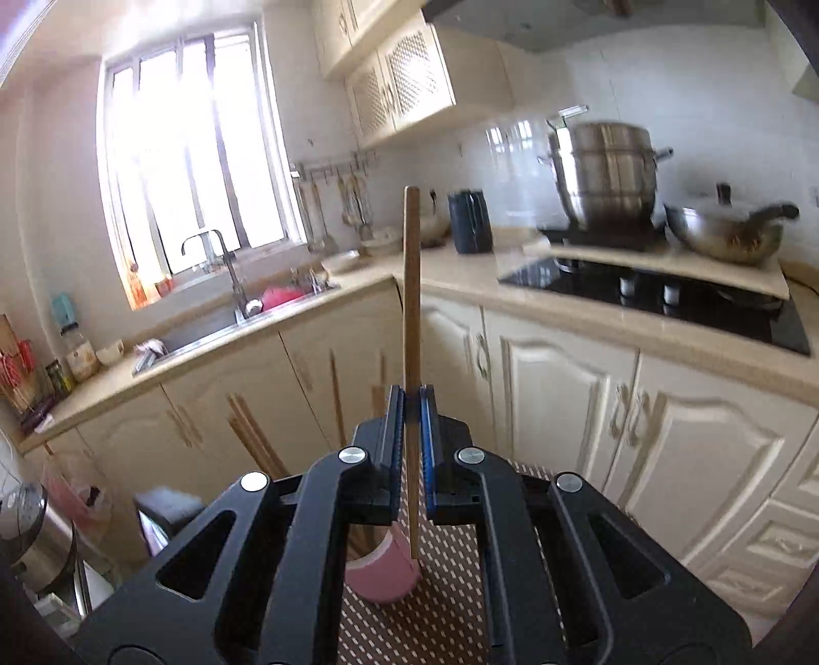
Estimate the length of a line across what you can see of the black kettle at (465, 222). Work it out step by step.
Real span ~ 13.9 cm
Edges: (451, 224), (489, 219)
Apparent span = sqrt((489 - 451)**2 + (224 - 219)**2) = 38 px
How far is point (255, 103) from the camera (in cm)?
122.1
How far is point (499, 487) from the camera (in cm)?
6.6
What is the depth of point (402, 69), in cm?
98.4
